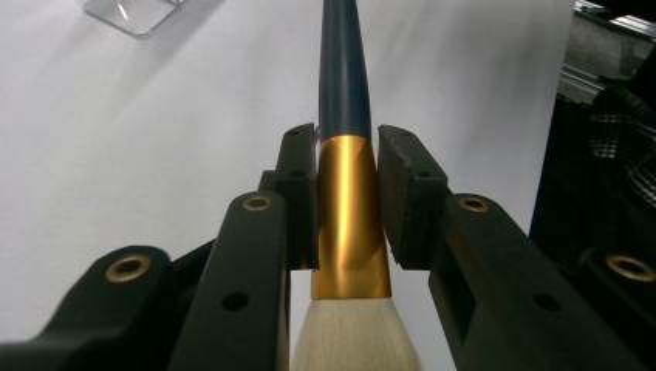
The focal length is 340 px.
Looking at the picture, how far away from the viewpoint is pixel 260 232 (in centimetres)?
6.6

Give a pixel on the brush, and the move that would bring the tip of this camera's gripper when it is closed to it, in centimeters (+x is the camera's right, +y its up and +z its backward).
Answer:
(345,209), offset (0.0, -1.1, 2.1)

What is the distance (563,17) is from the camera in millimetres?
308

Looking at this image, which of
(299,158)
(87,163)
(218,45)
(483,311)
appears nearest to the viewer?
(483,311)

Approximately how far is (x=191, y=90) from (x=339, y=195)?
0.611 ft

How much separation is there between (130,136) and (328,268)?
18.7cm

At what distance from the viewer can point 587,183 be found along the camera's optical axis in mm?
260

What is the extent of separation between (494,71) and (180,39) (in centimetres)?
24.6

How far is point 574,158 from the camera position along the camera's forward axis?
27.3 centimetres

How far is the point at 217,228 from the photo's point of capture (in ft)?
0.637

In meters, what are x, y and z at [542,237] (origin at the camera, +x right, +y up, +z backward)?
(0.152, -0.037, -0.237)

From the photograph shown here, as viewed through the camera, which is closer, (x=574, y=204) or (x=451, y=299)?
(x=451, y=299)

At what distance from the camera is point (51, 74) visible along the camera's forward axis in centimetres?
22.6

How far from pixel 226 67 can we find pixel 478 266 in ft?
0.760

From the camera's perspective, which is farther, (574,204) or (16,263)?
(574,204)

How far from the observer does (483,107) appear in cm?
25.2

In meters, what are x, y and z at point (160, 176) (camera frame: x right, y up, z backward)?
(-0.102, 0.005, -0.203)

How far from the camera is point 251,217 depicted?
0.070 metres
